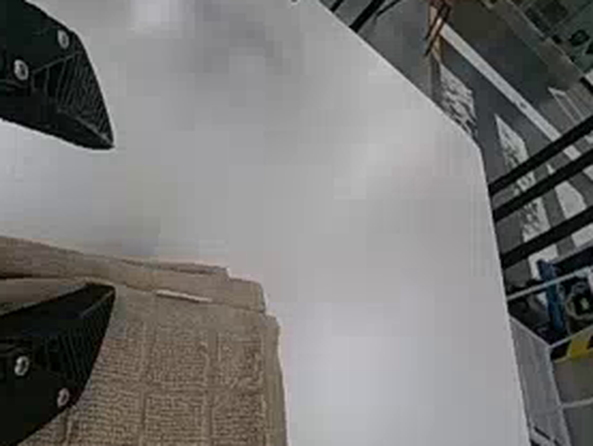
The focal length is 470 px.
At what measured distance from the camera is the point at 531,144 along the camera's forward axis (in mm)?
4282

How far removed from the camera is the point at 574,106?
6442 mm

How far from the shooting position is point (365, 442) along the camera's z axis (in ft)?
0.991

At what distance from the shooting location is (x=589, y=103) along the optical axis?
6.230 m

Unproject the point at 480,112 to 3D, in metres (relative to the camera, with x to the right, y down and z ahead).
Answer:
(1.492, -0.897, 3.807)

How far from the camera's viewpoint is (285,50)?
53.1 cm

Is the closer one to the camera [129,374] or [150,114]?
[129,374]

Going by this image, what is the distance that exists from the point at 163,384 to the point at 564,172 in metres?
2.300

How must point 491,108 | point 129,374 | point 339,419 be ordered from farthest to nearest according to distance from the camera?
point 491,108 > point 339,419 > point 129,374

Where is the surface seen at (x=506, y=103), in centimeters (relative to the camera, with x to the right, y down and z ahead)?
(202.4, -115.0, 453.2)

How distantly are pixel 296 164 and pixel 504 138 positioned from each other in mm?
3849

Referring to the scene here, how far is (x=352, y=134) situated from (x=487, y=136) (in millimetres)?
3405

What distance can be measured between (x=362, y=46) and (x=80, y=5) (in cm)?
44.3

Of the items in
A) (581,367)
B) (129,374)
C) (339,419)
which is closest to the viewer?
(129,374)

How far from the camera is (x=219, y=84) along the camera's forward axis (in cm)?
41.5

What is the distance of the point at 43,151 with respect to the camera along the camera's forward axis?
0.267 metres

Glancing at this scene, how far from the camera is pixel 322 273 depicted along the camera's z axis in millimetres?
365

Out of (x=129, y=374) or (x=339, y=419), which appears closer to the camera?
(x=129, y=374)

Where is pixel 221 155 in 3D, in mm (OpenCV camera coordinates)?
(-59, -53, 365)

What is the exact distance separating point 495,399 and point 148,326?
0.334m

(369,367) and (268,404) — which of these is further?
(369,367)

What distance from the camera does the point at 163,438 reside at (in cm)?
20.1

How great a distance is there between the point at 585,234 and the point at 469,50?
7.833 feet
